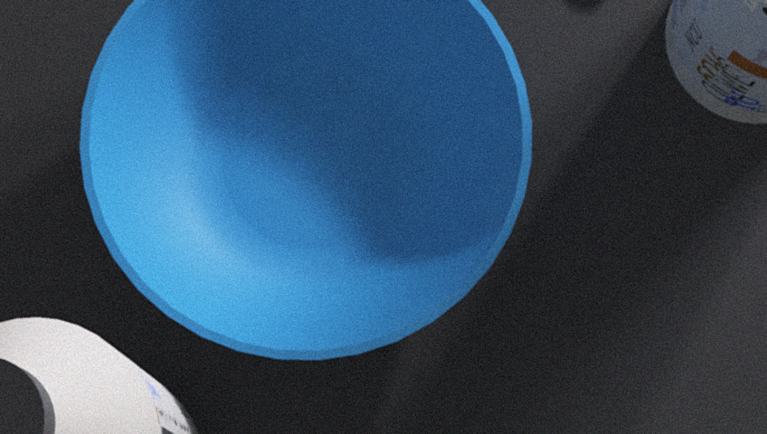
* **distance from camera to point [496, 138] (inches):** 21.5
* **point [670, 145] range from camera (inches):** 22.6
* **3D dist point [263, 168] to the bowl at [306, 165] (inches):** 0.6
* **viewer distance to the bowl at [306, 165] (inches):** 22.4
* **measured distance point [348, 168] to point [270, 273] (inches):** 1.8
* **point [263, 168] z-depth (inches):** 22.3
